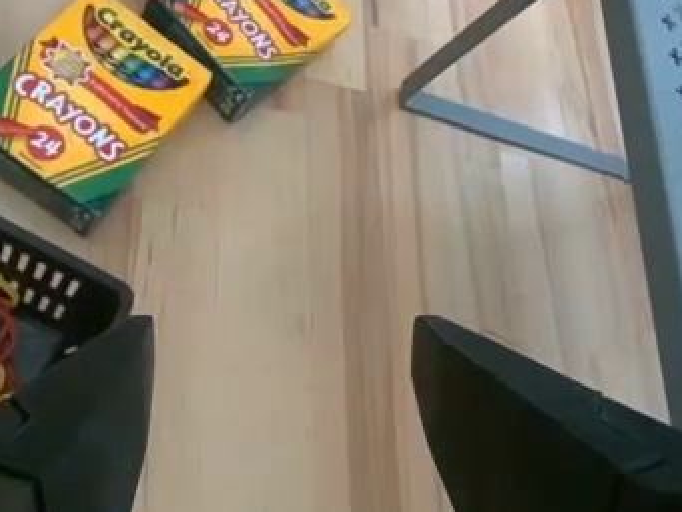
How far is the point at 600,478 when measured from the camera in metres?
0.07

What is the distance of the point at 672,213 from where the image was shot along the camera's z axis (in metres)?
0.23

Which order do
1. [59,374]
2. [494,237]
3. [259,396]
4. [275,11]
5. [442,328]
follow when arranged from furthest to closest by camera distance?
1. [494,237]
2. [275,11]
3. [259,396]
4. [442,328]
5. [59,374]

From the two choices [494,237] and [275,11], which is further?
[494,237]

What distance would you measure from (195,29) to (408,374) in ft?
0.69

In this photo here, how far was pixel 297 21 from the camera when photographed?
1.142 feet

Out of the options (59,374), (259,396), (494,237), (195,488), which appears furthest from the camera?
(494,237)

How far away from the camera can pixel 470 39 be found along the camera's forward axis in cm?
35.0

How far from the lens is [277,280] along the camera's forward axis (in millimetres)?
329

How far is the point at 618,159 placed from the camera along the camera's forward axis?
0.49 metres

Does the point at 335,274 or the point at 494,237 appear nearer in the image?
the point at 335,274

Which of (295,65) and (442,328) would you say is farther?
(295,65)

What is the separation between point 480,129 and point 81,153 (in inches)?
10.31

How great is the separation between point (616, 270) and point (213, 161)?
0.929 ft

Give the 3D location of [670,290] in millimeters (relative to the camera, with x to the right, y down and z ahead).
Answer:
(104, 11, 227)

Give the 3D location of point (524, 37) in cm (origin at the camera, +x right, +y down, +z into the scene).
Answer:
(13.0, -15.9, 48.8)

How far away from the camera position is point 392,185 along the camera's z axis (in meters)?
0.38

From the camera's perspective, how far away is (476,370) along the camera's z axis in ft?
0.29

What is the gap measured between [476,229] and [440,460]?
0.32 meters

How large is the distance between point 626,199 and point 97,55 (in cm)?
37.5

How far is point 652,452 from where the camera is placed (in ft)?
0.23

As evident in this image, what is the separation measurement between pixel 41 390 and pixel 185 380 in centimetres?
22.8

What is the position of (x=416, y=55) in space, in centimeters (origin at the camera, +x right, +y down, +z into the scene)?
(4.7, -13.0, 42.6)
